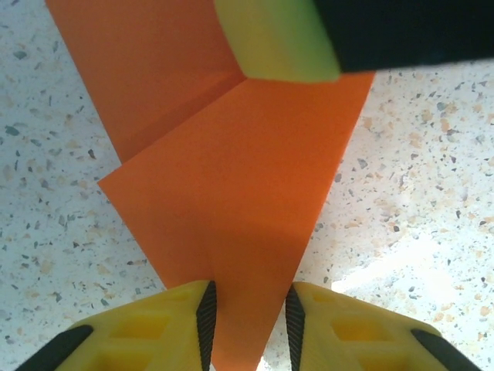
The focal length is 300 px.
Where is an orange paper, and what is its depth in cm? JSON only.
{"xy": [220, 202], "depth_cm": 9.1}
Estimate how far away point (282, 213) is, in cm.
9.0
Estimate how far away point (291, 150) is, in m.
0.087
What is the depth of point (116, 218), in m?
0.106
